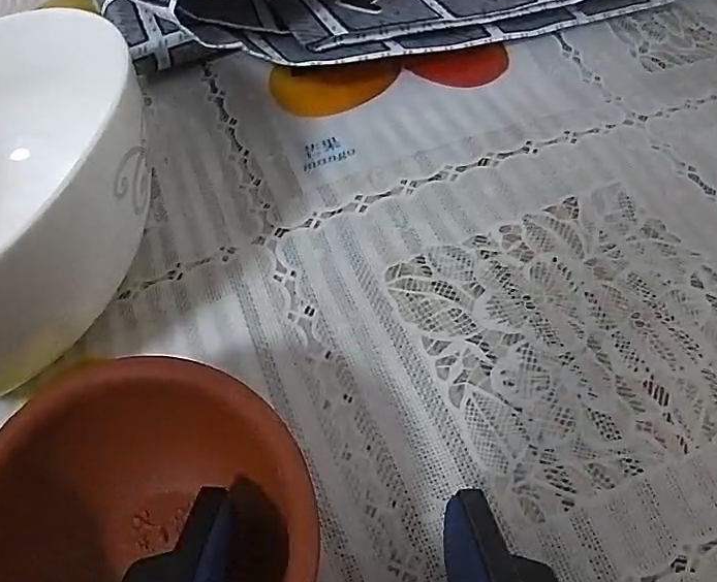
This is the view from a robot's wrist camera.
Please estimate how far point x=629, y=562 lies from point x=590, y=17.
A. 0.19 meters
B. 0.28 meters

A.

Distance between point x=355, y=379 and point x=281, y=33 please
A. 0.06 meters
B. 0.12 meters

B.

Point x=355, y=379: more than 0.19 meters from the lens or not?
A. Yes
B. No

B.

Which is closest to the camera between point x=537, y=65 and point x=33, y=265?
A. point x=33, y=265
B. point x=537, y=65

A.

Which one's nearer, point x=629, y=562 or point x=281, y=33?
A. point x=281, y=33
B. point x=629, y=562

B.

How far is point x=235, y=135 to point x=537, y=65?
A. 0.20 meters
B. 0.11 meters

B.

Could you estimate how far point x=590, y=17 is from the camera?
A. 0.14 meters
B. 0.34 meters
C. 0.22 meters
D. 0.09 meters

C.

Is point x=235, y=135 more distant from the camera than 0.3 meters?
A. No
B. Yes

A.

